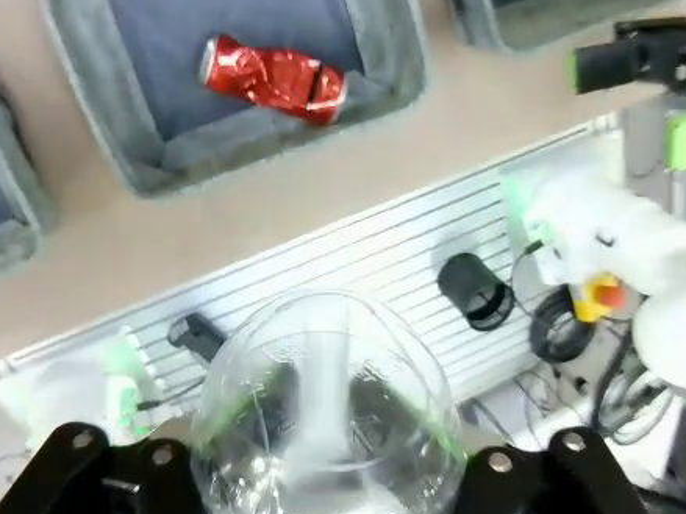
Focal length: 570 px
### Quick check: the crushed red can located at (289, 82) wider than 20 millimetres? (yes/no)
yes

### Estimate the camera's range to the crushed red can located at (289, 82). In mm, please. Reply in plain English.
Looking through the camera, the crushed red can located at (289, 82) is about 479 millimetres away.

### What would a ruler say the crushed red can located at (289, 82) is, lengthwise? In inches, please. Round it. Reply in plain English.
The maximum extent of the crushed red can located at (289, 82) is roughly 5 inches.

